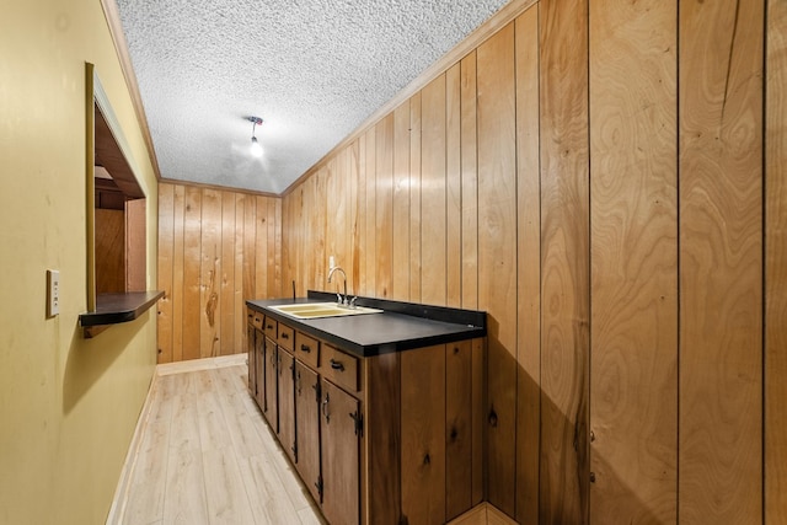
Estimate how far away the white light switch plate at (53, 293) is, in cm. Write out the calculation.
Opposite edges: (53, 269), (53, 317)
Physical span ~ 12.5 cm
Span in pixels = 317 - 269 = 48 px
Focal length ~ 340 px
Depth = focal length * physical span / span in pixels = 340 * 12.5 / 48 = 88.5 cm
